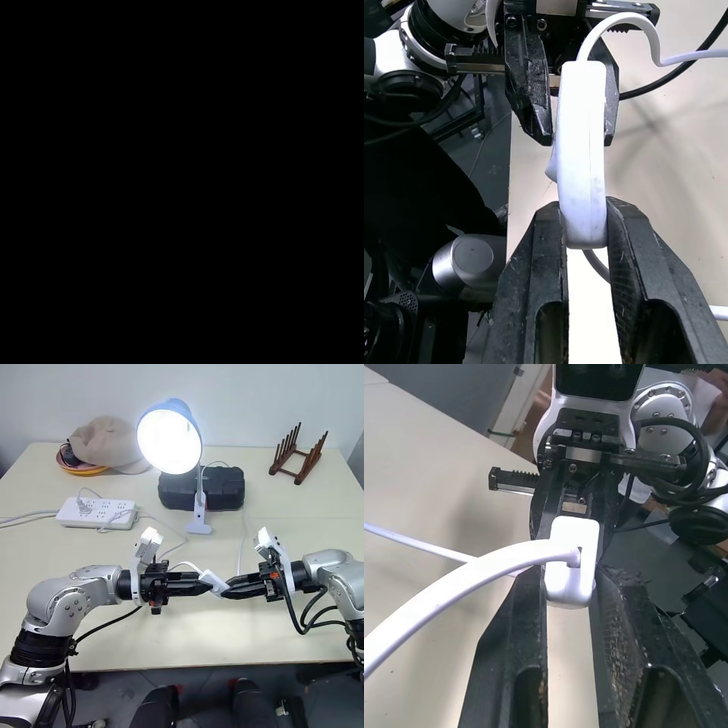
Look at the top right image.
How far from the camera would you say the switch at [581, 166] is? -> About 0.09 m.
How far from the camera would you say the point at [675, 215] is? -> About 0.21 m.
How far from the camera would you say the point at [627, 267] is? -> About 0.07 m.
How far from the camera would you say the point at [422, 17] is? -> About 0.24 m.
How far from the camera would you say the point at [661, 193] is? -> About 0.22 m.
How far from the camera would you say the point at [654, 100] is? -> About 0.28 m.
